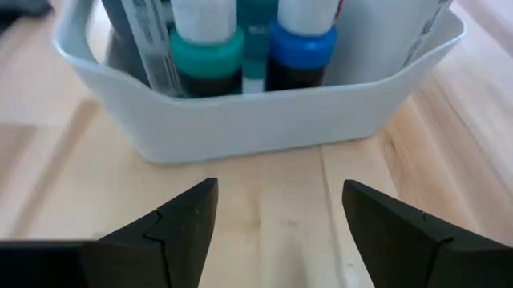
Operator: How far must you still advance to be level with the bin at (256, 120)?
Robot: 0.040 metres from the fingertips.
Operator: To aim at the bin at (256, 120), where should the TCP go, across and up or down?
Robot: 0.010 metres left and 0.019 metres up should do it.
